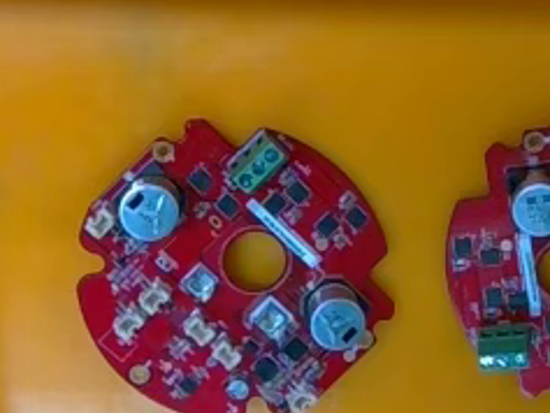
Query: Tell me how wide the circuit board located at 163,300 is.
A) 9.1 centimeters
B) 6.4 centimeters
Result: A) 9.1 centimeters
